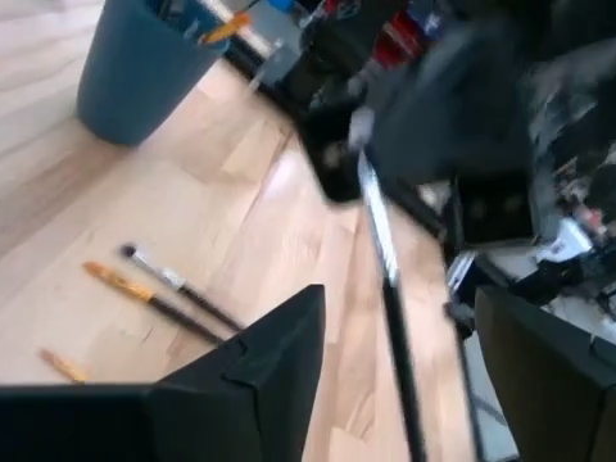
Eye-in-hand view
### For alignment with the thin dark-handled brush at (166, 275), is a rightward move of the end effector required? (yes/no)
No.

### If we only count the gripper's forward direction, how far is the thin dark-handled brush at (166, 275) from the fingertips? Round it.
18 cm.

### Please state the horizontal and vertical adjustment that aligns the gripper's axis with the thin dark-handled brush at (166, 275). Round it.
16 cm to the left / 8 cm down.

